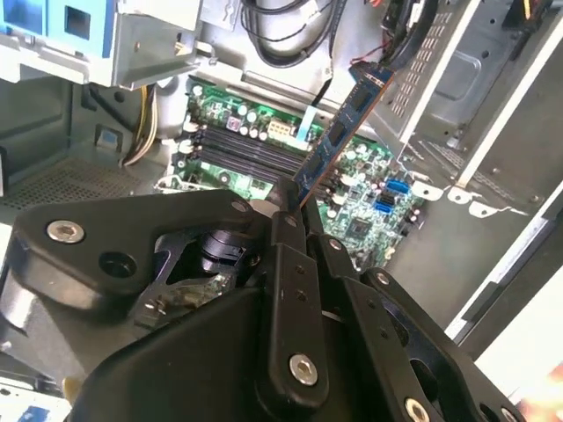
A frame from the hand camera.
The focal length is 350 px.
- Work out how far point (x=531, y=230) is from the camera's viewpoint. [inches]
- I'd say 7.4 inches.
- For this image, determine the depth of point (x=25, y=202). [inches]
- I'd say 9.3 inches.
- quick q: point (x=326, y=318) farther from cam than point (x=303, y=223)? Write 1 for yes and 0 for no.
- 0
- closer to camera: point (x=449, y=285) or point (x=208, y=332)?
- Point (x=208, y=332) is closer to the camera.
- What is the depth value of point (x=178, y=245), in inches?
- Roughly 3.7 inches from the viewpoint.
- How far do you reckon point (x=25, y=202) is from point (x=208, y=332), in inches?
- Estimated: 9.2 inches.
